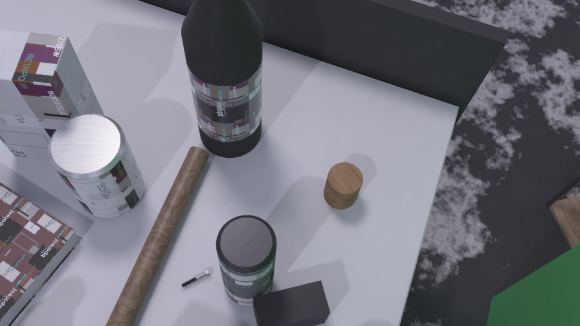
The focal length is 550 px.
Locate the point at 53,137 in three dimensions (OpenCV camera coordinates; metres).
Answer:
(-0.232, -0.025, 0.539)

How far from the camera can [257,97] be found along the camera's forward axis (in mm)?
581

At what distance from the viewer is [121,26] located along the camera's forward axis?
0.745 m

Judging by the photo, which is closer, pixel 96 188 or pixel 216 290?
pixel 96 188

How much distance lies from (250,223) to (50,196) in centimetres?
27.9

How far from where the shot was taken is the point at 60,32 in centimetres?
73.5

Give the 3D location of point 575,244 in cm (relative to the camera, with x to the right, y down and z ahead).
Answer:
(68.8, 19.6, 132.3)

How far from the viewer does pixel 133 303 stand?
55.5cm

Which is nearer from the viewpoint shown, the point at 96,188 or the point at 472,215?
the point at 96,188

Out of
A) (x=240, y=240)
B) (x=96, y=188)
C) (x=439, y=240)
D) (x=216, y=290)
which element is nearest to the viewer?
(x=240, y=240)

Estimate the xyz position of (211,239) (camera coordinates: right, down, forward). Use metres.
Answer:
(-0.087, 0.085, 0.615)

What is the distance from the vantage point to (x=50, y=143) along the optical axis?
1.760 feet

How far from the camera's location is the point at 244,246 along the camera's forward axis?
47.4 centimetres

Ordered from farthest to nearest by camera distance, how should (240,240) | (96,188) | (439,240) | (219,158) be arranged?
1. (439,240)
2. (219,158)
3. (96,188)
4. (240,240)

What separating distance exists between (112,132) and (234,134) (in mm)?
133

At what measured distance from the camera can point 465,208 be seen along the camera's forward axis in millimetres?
1362

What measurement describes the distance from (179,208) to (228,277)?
134 millimetres

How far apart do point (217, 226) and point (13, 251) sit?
0.212 metres

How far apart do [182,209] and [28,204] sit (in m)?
0.164

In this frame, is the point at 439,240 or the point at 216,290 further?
the point at 439,240

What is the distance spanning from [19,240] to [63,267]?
53mm

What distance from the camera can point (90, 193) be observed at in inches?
21.86

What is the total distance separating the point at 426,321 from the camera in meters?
1.231
